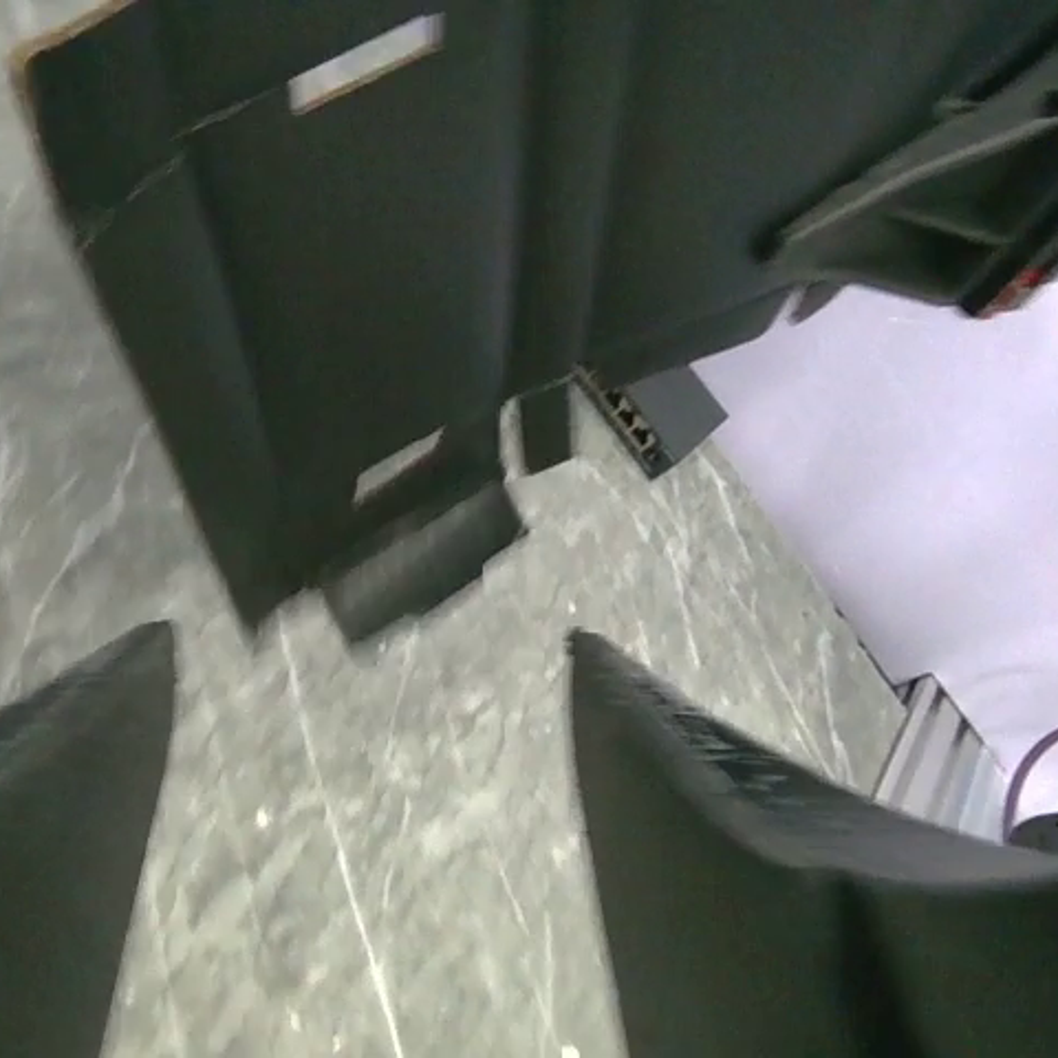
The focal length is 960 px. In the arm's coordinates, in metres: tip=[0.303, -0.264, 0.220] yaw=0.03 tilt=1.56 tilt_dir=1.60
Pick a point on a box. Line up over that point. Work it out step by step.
Box: at (402, 289)
Spot straight below the gripper: (2, 942)
Error right in the picture ≈ 0.002 m
Error up in the picture ≈ 0.089 m
Picture right, in the arm's axes = (cos(yaw), sin(yaw)) = (cos(0.03), sin(0.03)) = (1.000, 0.030)
Picture up, in the arm's axes = (-sin(yaw), cos(yaw)) = (-0.030, 1.000)
Move = error right · picture right + error up · picture up = 0.002 · (1.000, 0.030) + 0.089 · (-0.030, 1.000) = (-0.001, 0.089) m
Target = tip + move = (0.303, -0.264) + (-0.001, 0.089) = (0.302, -0.175) m
Distance to move = √((-0.001)² + 0.089²) = 0.089 m
Lined up to begin with (within 0.02 m)? 0.089 ≥ 0.02, so no
